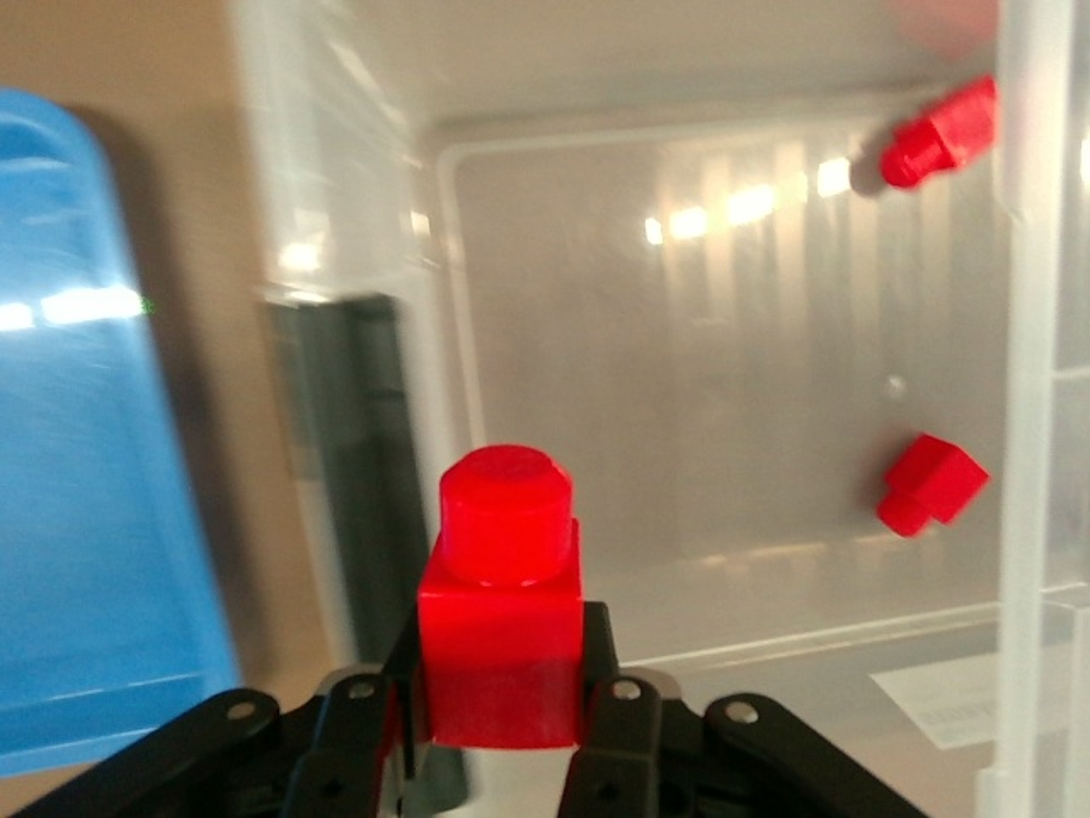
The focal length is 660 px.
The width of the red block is 1.2 inches.
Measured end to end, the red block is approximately 2.4 inches.
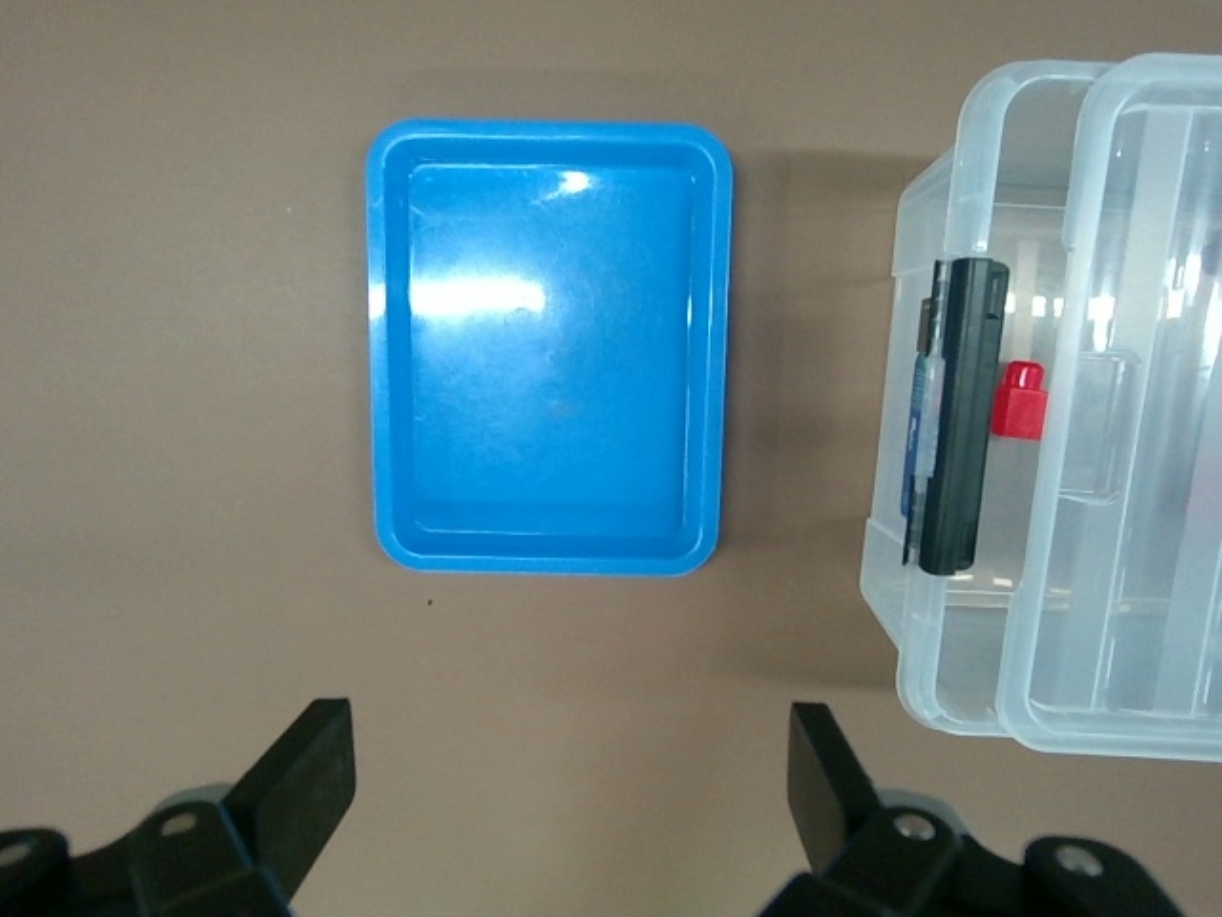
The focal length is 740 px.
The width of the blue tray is 10.4 inches.
